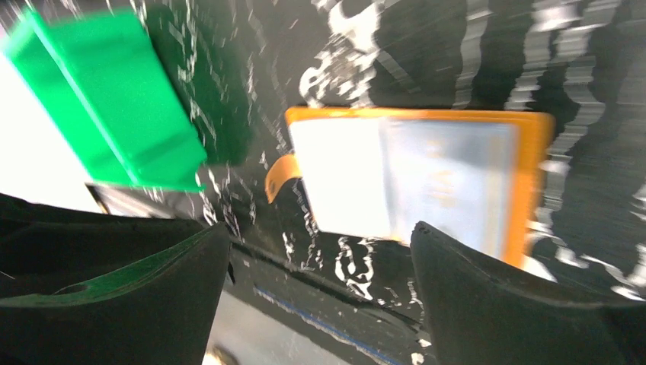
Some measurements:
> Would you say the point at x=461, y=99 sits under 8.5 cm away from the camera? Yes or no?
No.
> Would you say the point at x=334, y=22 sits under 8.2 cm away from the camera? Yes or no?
No.
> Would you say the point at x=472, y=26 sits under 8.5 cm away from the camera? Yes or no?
No.
